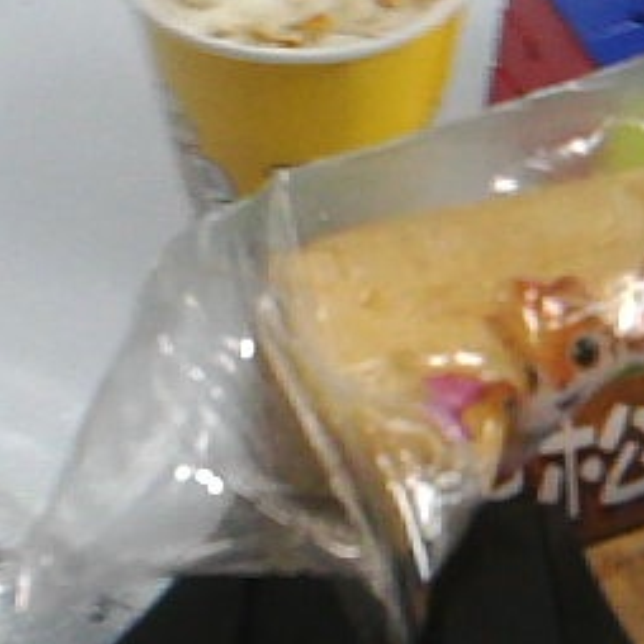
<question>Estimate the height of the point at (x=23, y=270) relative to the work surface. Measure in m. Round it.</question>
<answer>around 0.00 m</answer>
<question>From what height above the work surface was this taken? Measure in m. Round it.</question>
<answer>around 0.44 m</answer>
